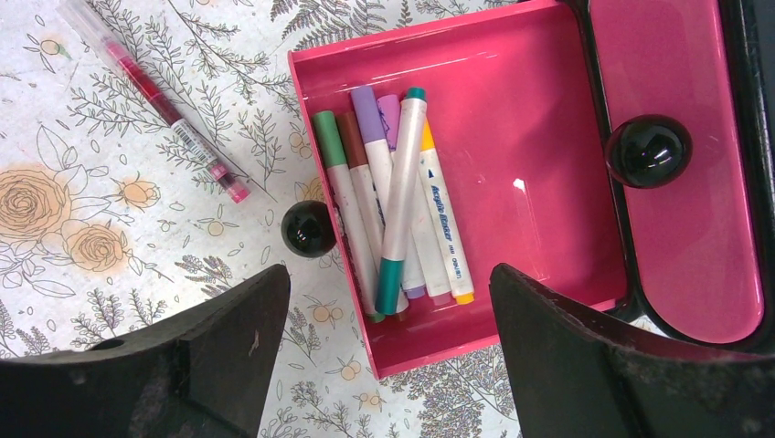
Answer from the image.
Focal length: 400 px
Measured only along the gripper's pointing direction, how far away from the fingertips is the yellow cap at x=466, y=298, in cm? Roughly 3.3 cm.
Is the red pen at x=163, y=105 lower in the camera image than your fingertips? No.
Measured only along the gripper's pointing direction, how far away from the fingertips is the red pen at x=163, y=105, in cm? Roughly 11.8 cm.
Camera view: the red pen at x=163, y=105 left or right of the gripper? Left.
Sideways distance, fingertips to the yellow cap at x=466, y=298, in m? Right: 0.045 m.
